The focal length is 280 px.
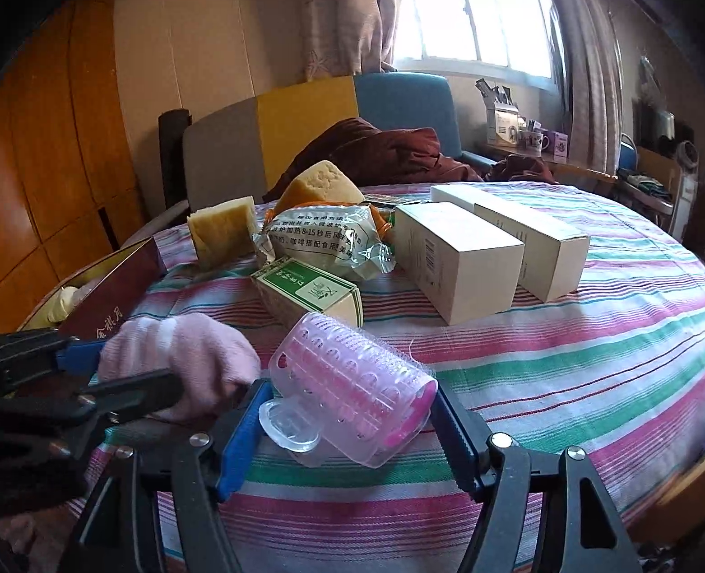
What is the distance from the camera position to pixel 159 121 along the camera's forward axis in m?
0.879

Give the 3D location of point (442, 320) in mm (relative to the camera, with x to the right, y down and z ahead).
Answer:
(54, 20, 161)

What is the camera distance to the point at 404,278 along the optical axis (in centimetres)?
20.6

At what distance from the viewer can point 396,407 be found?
80mm

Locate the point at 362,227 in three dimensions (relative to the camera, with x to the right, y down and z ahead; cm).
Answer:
(0.7, -4.0, 18.7)

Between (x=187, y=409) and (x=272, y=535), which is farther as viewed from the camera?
(x=187, y=409)

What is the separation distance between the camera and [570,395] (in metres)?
0.099

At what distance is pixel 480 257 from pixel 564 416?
0.306 ft

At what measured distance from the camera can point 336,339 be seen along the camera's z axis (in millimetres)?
107

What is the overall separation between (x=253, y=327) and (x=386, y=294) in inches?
3.65

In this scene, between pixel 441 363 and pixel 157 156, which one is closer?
pixel 441 363

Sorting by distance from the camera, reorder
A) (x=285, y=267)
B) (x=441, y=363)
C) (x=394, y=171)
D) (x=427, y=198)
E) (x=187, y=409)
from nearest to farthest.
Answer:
(x=187, y=409) < (x=441, y=363) < (x=285, y=267) < (x=427, y=198) < (x=394, y=171)

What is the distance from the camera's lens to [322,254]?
17.6 centimetres

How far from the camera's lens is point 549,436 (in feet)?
0.278

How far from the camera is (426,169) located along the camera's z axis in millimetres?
460

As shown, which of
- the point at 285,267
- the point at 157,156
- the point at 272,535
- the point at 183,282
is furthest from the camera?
the point at 157,156

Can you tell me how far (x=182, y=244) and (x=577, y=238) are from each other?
0.477 meters

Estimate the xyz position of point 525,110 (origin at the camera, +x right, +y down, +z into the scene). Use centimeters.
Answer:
(86.8, -91.5, 99.0)

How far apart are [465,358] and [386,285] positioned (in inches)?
3.35

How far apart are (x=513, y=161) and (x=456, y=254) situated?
550 mm

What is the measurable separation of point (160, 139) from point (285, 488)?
1416mm

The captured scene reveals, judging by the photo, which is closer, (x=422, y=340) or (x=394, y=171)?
(x=422, y=340)

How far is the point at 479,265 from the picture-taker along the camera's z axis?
138 millimetres
